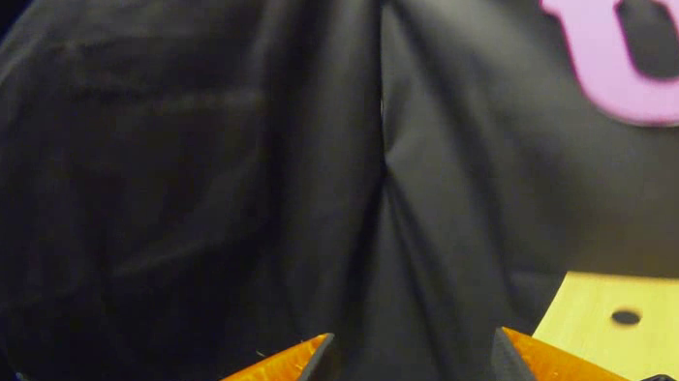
Prompt: Check whether point (614, 171) lies at a greater depth than point (231, 336).
Response: No

Prompt: Is point (556, 197) further away from the camera than point (659, 172)?
Response: Yes

Prompt: What's the distance between point (231, 336) and point (494, 195) in inches?
Response: About 24 inches.

Prompt: What distance is there between point (659, 172) and point (556, 197) in inches?
Response: roughly 8 inches

Prompt: Point (494, 195) vs point (634, 52): is the first one nearer the camera?
Response: No

Prompt: Distance of point (472, 96) from the lens in inches?
Response: 19 inches from the camera.

